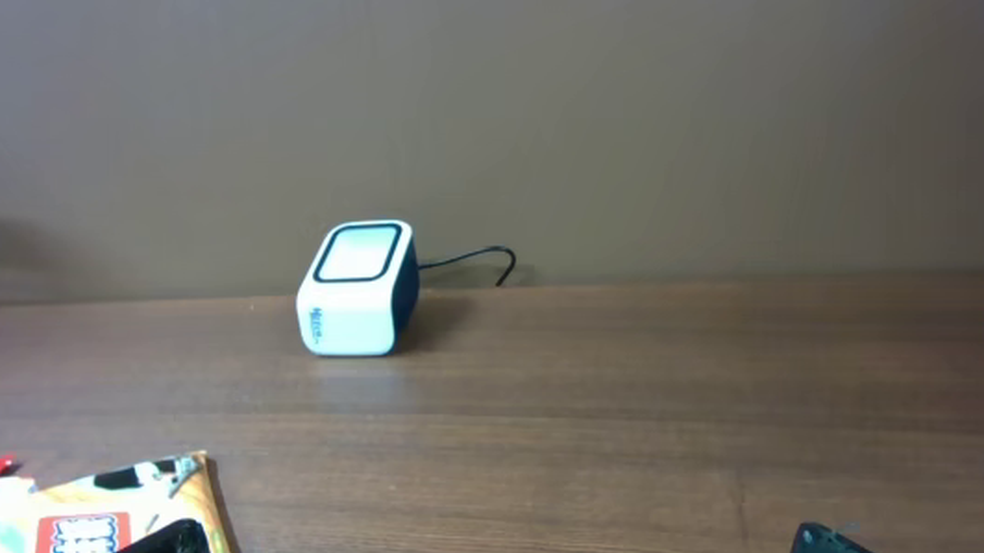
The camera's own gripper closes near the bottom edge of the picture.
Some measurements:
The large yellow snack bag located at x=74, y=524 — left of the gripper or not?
yes
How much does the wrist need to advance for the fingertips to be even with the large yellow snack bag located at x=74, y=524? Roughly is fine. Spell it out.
seventeen centimetres
